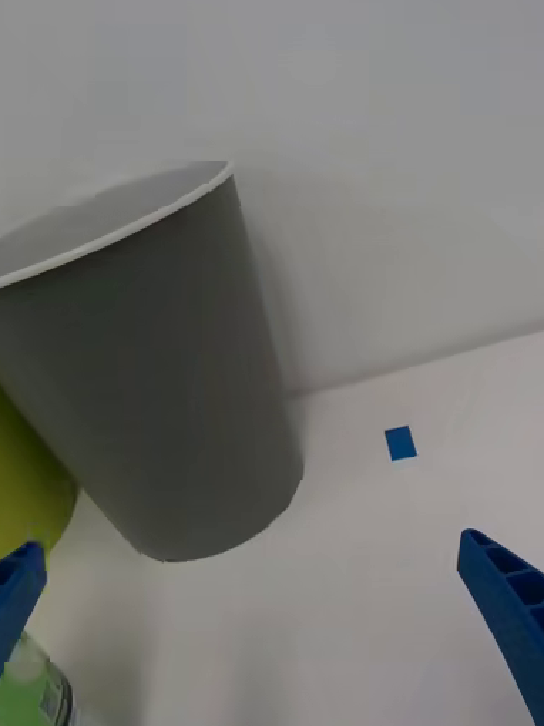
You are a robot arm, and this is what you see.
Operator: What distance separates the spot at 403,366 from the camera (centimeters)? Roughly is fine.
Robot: I'd say 52 centimeters.
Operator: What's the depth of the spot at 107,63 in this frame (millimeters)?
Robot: It's roughly 395 millimeters from the lens.
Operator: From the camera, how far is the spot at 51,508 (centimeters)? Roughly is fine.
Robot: It's 45 centimeters away.
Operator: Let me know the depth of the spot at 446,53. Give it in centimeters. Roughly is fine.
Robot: Looks like 40 centimeters.
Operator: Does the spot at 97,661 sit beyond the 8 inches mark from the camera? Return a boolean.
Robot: true
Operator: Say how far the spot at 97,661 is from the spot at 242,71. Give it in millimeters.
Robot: About 405 millimeters.
